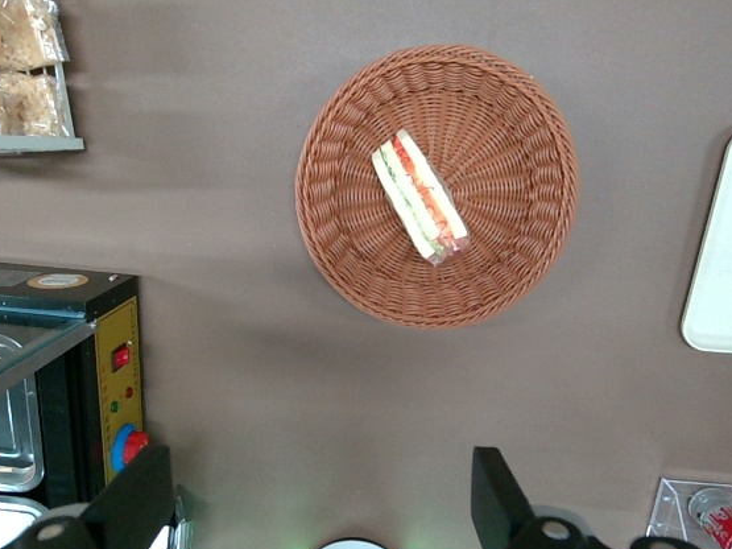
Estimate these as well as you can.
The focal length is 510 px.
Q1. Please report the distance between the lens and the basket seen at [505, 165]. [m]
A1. 0.568 meters.

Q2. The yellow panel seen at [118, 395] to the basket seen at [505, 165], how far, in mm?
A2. 518 millimeters.

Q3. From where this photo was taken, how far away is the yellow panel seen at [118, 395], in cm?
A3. 59.5 centimeters.

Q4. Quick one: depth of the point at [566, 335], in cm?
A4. 62.9 centimeters.

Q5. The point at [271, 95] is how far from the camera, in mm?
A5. 579 millimeters.

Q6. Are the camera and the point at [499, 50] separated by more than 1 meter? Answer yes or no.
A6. No.

